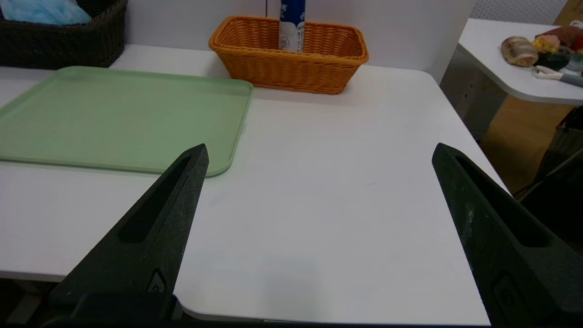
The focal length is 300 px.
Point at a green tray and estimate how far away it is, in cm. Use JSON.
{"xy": [100, 117], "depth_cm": 47.5}
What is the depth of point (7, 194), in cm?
35.4
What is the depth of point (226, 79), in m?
0.577
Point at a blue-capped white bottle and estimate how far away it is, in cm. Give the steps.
Pixel: (288, 18)
Edges: (279, 25), (303, 26)
Span in the image = √((303 - 279)² + (26 - 25)²) = 24 px
Physical span ≈ 4.7 cm
Depth = focal length · physical span / span in the image = 300 · 4.7 / 24 = 58.8 cm
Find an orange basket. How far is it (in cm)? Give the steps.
Pixel: (316, 71)
Edges: (210, 47), (364, 62)
Span in the image = √((364 - 210)² + (62 - 47)²) = 155 px
Physical span ≈ 26.9 cm
Depth = focal length · physical span / span in the image = 300 · 26.9 / 155 = 52.1 cm
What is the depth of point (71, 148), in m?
0.418
